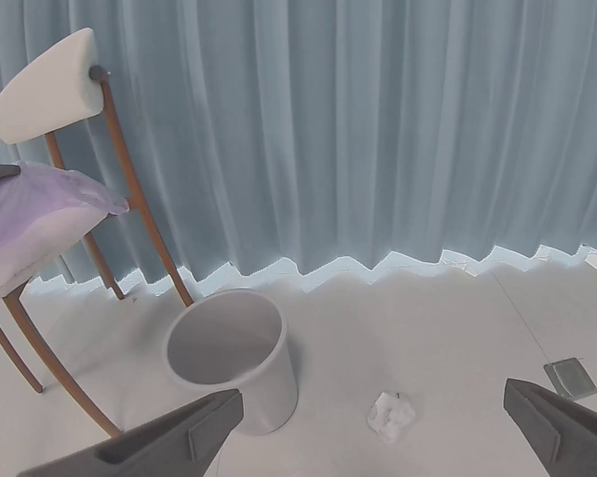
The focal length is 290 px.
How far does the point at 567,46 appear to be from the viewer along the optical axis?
438 mm

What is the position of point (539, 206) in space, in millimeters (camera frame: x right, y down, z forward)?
(727, -110, 692)

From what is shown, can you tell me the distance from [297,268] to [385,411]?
54.5 centimetres

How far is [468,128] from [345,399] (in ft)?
2.385

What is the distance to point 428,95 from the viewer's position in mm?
625

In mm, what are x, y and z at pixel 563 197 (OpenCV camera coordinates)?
(804, -140, 653)

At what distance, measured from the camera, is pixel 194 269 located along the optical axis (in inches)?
37.39

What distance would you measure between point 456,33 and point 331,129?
1.251ft

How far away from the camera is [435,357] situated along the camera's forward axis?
1.940ft

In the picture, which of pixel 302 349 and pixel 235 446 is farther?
pixel 302 349

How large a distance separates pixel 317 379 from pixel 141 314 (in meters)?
0.611

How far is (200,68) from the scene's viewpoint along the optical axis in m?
0.629

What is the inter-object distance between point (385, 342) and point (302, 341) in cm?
20.7

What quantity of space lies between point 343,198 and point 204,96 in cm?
45.0

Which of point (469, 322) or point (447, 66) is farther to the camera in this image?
point (469, 322)

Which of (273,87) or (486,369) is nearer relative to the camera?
(486,369)

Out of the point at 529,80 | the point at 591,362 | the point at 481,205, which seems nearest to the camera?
the point at 591,362

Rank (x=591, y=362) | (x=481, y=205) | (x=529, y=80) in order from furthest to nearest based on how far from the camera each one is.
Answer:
(x=481, y=205) → (x=529, y=80) → (x=591, y=362)

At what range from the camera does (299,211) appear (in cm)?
81.8

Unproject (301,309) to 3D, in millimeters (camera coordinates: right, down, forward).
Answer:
(6, 198, 812)

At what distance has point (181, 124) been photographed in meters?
0.756

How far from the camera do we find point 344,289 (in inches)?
33.74

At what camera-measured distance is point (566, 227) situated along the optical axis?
0.696 metres
